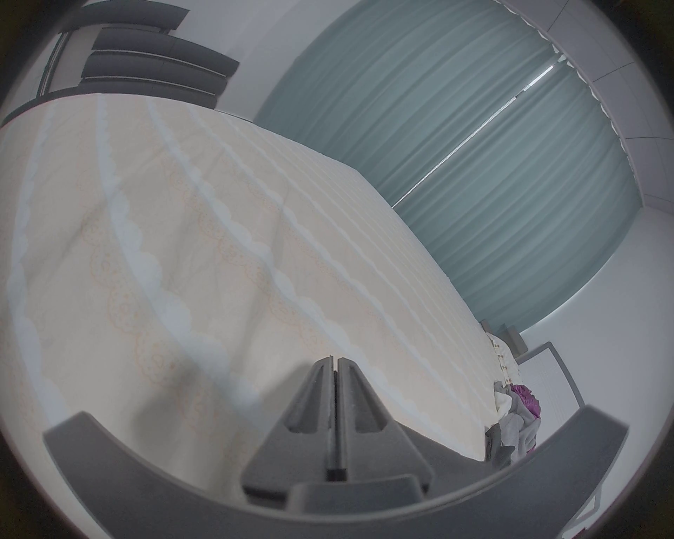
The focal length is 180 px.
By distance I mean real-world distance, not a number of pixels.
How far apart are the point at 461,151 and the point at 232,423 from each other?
163.2 centimetres

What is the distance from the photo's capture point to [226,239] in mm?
125

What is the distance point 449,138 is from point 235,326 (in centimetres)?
160.7

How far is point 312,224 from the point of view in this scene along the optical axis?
233 mm

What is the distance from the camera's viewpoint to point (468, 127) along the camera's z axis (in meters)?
0.923

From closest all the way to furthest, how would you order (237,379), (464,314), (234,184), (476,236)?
(237,379) → (234,184) → (464,314) → (476,236)

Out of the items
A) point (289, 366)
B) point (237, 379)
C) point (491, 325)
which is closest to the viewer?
point (237, 379)

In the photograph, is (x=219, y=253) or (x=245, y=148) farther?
(x=245, y=148)

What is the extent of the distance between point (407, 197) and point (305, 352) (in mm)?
1427

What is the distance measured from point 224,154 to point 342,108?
1584mm

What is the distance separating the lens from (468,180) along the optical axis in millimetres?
1066

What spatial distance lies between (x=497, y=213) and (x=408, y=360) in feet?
4.937

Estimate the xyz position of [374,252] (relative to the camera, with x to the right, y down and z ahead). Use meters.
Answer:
(0.070, -0.029, 0.328)

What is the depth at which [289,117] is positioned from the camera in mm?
1411

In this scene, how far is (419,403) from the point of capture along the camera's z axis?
0.520 feet

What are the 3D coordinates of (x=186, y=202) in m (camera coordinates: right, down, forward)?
(-0.118, -0.052, 0.114)

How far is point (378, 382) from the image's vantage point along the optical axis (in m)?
0.142

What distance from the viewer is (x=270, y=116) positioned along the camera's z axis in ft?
4.839

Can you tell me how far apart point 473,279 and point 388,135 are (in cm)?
133.4

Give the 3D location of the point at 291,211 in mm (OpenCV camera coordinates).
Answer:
(-55, -71, 216)

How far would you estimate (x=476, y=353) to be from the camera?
1.624 ft

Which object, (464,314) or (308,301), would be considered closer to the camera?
(308,301)

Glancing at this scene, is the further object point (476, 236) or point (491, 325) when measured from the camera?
point (491, 325)
